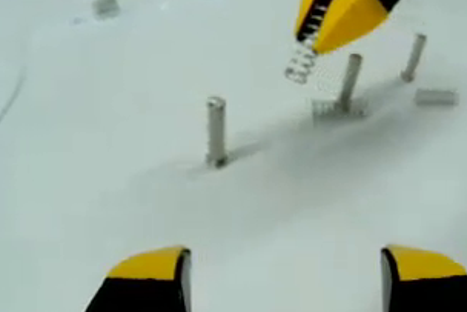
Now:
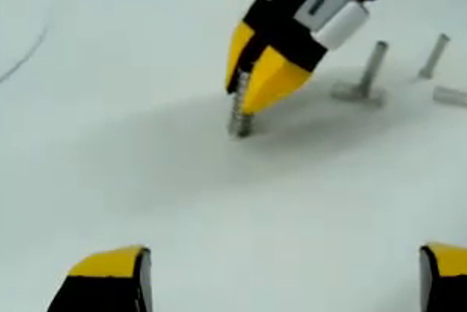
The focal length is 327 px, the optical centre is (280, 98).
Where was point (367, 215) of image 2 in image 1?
[358, 232]
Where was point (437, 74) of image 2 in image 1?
[417, 76]
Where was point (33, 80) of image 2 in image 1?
[16, 131]
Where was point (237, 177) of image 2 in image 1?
[223, 210]
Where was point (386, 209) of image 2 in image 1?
[377, 223]
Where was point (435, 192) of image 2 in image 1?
[426, 199]
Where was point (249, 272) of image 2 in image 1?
[245, 304]
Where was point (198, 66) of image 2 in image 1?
[176, 99]
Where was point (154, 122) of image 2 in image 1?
[137, 162]
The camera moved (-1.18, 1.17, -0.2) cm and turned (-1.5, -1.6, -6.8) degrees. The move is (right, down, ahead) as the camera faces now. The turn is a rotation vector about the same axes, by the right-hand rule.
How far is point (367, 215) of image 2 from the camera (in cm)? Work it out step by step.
In image 1: (358, 232)
Lens distortion: too large to triangulate
Estimated depth ≈ 20.8 cm
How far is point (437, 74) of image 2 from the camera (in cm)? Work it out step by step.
In image 1: (417, 76)
Lens distortion: too large to triangulate
Estimated depth ≈ 38.6 cm
